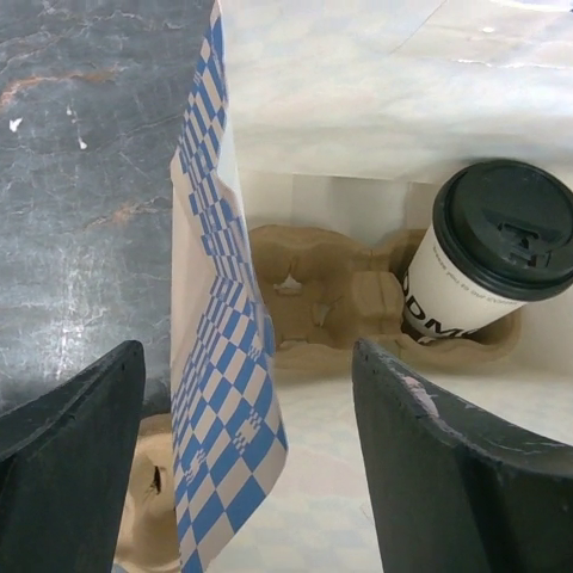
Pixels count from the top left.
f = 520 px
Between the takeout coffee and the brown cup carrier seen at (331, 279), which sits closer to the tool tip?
Out of the takeout coffee and the brown cup carrier seen at (331, 279), the TCP is closer to the takeout coffee.
